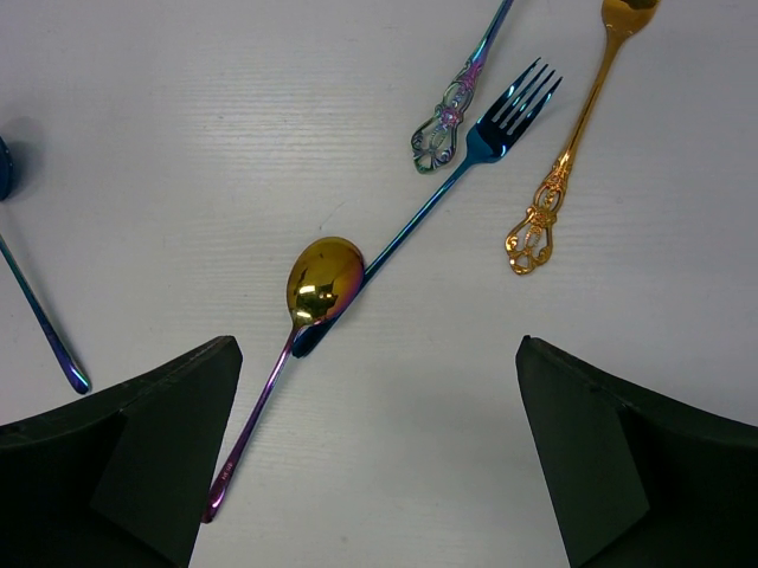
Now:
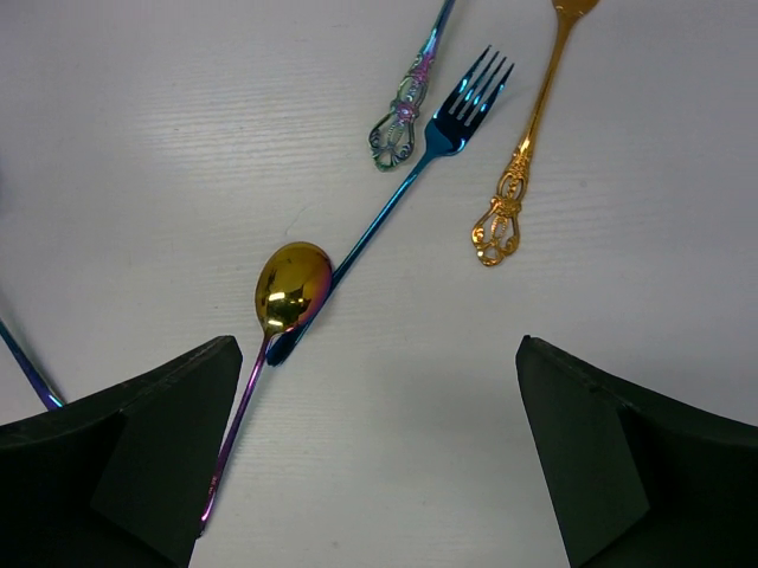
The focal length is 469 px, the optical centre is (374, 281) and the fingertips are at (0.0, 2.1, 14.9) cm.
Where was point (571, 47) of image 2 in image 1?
[617, 65]
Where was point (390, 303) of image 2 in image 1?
[418, 304]
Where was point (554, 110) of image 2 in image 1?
[597, 126]
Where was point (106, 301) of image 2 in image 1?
[136, 280]
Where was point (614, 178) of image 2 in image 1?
[649, 196]
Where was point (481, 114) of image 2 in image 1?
[524, 124]
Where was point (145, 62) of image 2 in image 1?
[196, 49]
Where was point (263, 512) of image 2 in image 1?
[275, 503]
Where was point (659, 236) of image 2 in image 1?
[688, 257]
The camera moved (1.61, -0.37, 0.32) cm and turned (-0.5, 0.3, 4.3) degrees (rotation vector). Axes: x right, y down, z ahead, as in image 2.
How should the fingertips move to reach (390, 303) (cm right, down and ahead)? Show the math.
Same point in image 1: (418, 304)
Lens distortion: small
Corrected for the turn = (418, 304) rotated by (0.5, -0.3, -4.3) degrees = (417, 297)
Shift in x = 417 - 390 = 27 px
Pixels from centre = 417 - 374 = 43 px
Depth = (focal length * move right - pixels from centre * move ahead) / shift = (469 * 1.61 - 43 * 0.32) / 27 = (755.09 - 13.76) / 27 = 741.33 / 27 = 27.5 cm
Right of the camera = (x - centre x) * depth / focal length = (390 - 374) * 27.5 / 469 = 0.9 cm
Down from the camera = (y - centre y) * depth / focal length = (303 - 281) * 27.5 / 469 = 1.3 cm
From the fingertips = (right, down, depth) - fingertips = (0.9, 1.3, 27.5) - (0.0, 2.1, 14.9) = (0.9, -0.8, 12.6) cm
Between the fingers? no
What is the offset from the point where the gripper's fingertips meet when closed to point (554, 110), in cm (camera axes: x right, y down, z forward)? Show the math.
Same point in image 1: (597, 126)
Lens distortion: small
Corrected for the turn = (597, 126) rotated by (0.5, -0.3, -4.3) degrees = (582, 106)
Shift in x = 582 - 554 = 28 px
Pixels from centre = 582 - 374 = 208 px
Depth = (focal length * move right - pixels from centre * move ahead) / shift = (469 * 1.61 - 208 * 0.32) / 28 = (755.09 - 66.56) / 28 = 688.53 / 28 = 24.6 cm
Right of the camera = (x - centre x) * depth / focal length = (554 - 374) * 24.6 / 469 = 9.4 cm
Down from the camera = (y - centre y) * depth / focal length = (110 - 281) * 24.6 / 469 = -9.0 cm
From the fingertips = (right, down, depth) - fingertips = (9.4, -9.0, 24.6) - (0.0, 2.1, 14.9) = (9.4, -11.1, 9.7) cm
Between the fingers? no
